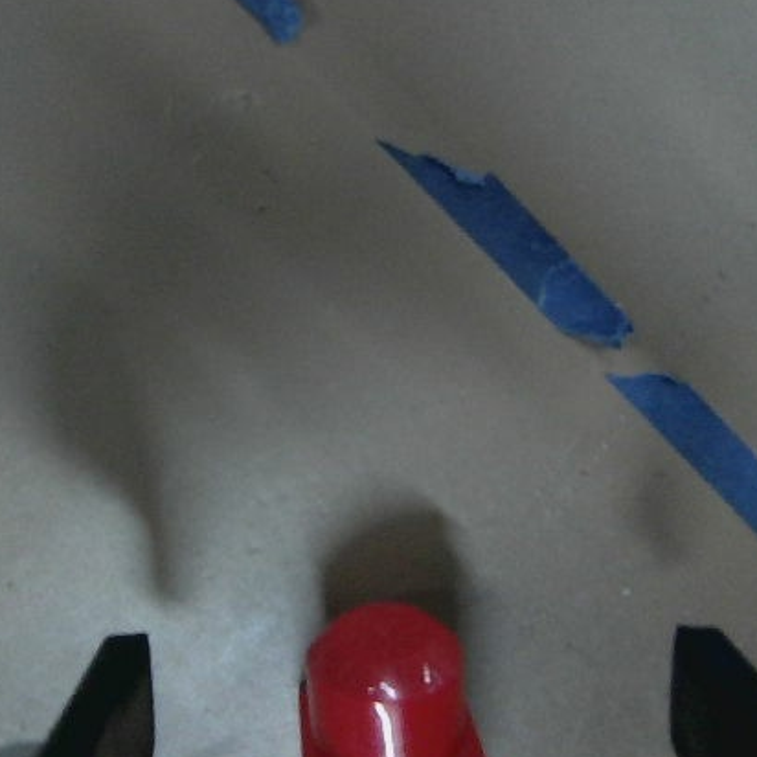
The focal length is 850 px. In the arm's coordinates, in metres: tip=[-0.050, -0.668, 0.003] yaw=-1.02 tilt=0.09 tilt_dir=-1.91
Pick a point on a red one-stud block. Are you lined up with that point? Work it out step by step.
Red one-stud block: at (383, 700)
Where the gripper would land: (408, 655)
Gap right in the image ≈ -0.007 m
Gap up in the image ≈ 0.004 m
Image right, in the arm's axes = (cos(yaw), sin(yaw)) = (cos(-1.02), sin(-1.02)) = (0.523, -0.852)
Image up, in the arm's axes = (-sin(yaw), cos(yaw)) = (0.852, 0.523)
Move = gap right · image right + gap up · image up = -0.007 · (0.523, -0.852) + 0.004 · (0.852, 0.523) = (0.000, 0.008) m
Target = tip + move = (-0.050, -0.668) + (0.000, 0.008) = (-0.050, -0.660) m
Distance to move = √(0.000² + 0.008²) = 0.008 m
Lined up (within 0.02 m)? 0.008 < 0.02, so yes
